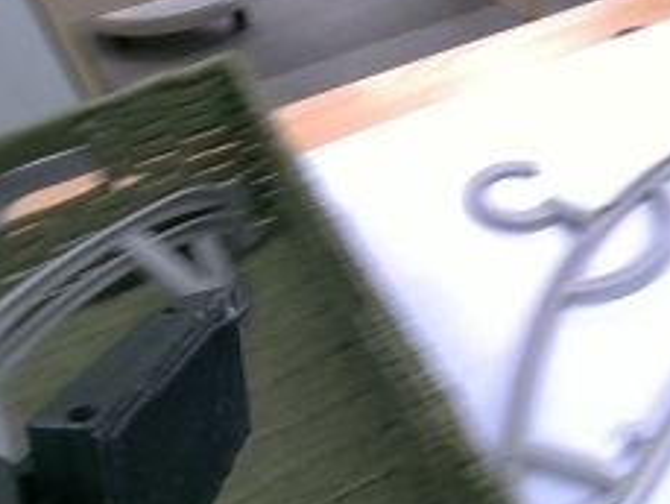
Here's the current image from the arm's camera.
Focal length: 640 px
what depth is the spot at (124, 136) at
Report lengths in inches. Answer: 13.5
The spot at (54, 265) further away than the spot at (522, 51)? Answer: no
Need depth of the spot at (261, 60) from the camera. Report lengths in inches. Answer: 69.7
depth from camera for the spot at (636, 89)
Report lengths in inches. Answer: 18.4
